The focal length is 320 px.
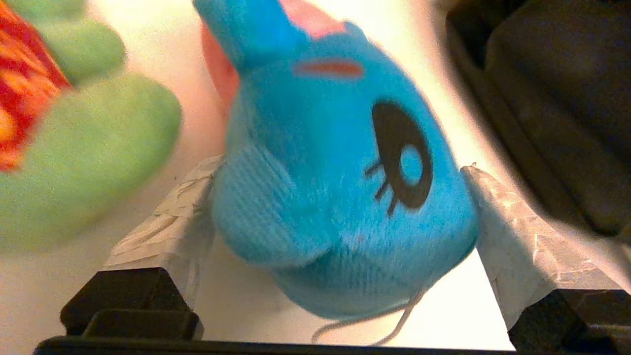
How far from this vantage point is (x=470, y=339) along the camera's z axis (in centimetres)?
19.8

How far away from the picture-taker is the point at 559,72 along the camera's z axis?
0.959ft

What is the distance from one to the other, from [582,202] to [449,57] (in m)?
0.213

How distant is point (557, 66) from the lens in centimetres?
29.4

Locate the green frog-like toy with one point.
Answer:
[83,147]

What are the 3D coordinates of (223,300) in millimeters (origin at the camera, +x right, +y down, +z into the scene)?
(-46, 57, 154)

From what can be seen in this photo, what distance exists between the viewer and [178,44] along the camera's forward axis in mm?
234

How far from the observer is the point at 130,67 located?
212mm

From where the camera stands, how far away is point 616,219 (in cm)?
26.4

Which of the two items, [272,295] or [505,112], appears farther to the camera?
[505,112]

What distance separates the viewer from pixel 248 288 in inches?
6.35

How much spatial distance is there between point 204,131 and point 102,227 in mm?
81

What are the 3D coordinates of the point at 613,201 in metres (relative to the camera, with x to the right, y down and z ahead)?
(0.245, 0.016, 0.261)

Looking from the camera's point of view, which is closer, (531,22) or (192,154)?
(192,154)

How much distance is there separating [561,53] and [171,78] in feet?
1.111

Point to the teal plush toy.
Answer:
[339, 188]

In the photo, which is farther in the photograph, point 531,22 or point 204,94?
point 531,22

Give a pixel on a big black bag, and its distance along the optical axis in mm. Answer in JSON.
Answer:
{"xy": [556, 99], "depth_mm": 293}

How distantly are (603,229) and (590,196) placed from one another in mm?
31

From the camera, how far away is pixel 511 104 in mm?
319
